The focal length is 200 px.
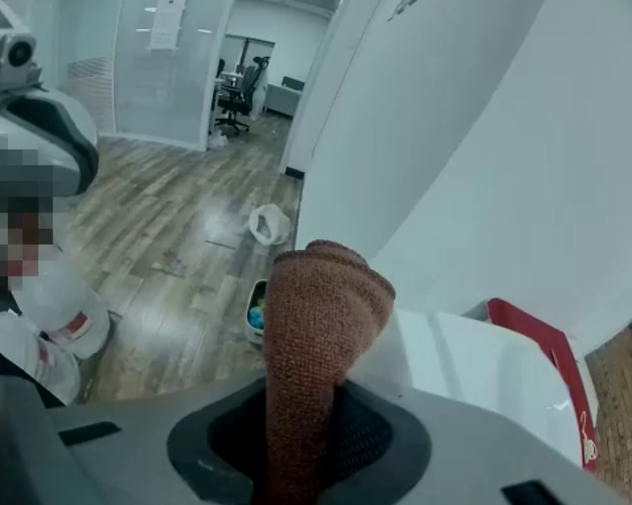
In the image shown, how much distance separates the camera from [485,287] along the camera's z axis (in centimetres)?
38.1

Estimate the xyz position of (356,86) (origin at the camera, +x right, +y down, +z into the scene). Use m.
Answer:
(0.209, -0.832, 0.847)

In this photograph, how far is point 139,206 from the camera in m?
1.068

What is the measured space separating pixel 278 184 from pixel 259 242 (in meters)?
0.883

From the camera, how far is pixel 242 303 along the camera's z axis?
36.80 inches

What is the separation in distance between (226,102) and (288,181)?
1613mm

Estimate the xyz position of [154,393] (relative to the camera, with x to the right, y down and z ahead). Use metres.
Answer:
(-0.609, 0.524, 0.507)

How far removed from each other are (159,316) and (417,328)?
99.9 cm

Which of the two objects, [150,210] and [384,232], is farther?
[150,210]

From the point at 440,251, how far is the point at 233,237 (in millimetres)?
1171

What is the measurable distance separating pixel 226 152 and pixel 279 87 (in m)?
3.105

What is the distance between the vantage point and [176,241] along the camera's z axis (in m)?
1.017

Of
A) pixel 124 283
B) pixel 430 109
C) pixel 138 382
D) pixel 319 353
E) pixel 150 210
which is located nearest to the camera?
pixel 319 353

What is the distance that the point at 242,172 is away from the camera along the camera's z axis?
184.0cm

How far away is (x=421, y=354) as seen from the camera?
98mm

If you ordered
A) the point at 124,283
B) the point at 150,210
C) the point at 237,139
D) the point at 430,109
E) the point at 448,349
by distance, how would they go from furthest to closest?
the point at 237,139 > the point at 150,210 > the point at 124,283 > the point at 430,109 > the point at 448,349

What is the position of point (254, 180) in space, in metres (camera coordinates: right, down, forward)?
(-0.578, -0.696, 1.809)

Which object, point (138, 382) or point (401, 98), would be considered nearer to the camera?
point (401, 98)

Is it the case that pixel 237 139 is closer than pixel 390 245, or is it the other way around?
pixel 390 245

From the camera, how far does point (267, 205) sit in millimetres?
1454

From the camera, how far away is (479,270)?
34.3 centimetres

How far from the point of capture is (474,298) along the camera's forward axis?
407mm

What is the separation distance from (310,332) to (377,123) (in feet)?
1.867
